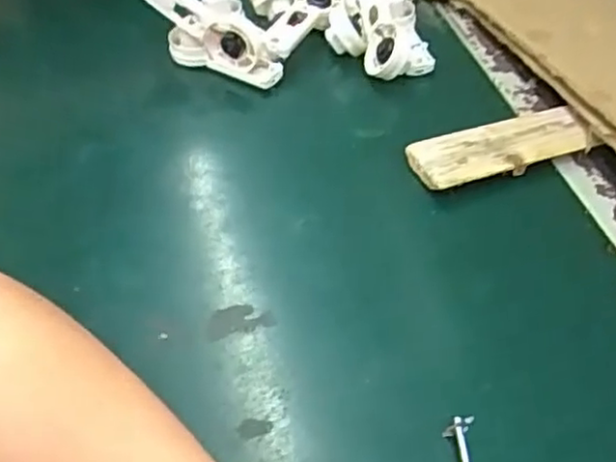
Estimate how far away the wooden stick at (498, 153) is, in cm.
46.3
